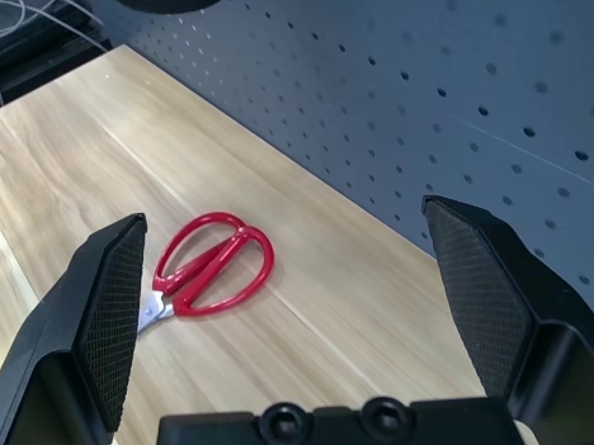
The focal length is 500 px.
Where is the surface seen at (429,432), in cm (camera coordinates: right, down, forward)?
(1.6, 2.6, 6.5)

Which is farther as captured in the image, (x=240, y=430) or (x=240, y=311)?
(x=240, y=311)

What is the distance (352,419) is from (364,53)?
0.245 meters

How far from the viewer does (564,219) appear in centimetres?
24.6

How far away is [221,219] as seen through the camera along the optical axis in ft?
1.252

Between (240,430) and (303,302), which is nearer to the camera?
(240,430)

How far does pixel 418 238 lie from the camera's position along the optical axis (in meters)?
0.354

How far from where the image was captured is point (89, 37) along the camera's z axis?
2.651 feet

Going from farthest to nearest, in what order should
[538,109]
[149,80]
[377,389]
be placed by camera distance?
[149,80], [377,389], [538,109]

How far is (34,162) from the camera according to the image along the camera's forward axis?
0.461 meters

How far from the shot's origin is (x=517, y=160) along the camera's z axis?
24.4cm

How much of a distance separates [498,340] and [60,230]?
38.8 centimetres

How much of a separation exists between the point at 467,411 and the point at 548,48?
0.175 meters

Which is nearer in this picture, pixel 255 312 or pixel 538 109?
pixel 538 109

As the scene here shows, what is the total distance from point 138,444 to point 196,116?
0.303 meters

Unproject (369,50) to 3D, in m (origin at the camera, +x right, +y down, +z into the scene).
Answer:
(0.040, -0.095, 0.273)

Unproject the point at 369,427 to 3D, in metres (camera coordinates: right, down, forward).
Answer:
(0.009, 0.026, 0.064)

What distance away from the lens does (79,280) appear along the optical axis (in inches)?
3.66

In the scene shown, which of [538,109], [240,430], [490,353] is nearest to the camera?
[240,430]

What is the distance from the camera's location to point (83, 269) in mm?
95

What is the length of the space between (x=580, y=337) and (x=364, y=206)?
305mm

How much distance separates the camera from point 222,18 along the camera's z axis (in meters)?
0.376

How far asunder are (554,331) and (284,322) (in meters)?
0.263
